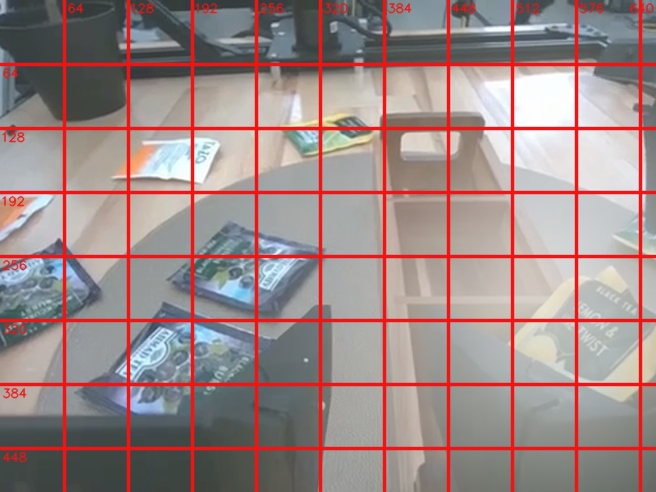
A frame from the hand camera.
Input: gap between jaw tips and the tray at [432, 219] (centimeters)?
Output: 15.3
